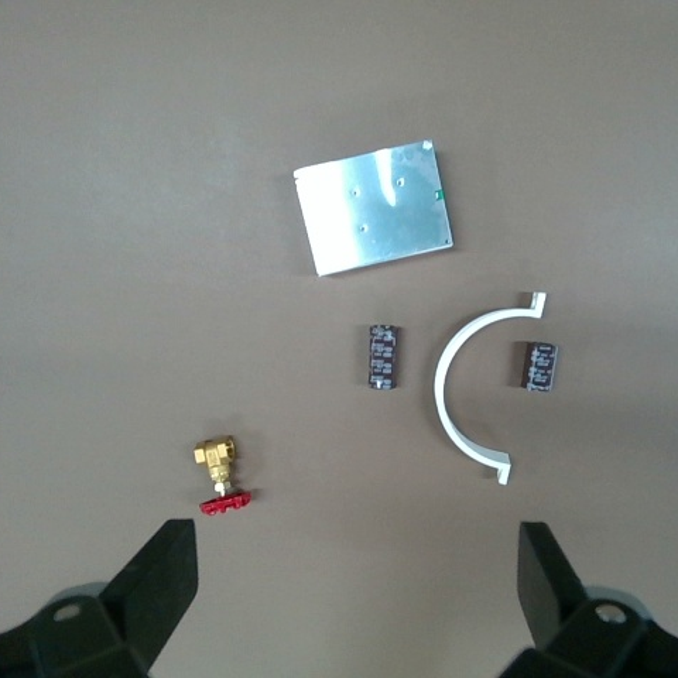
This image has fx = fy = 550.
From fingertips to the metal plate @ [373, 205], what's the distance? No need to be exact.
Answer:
around 390 mm
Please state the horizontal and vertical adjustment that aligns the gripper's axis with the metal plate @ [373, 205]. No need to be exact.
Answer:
left: 7 mm, up: 160 mm
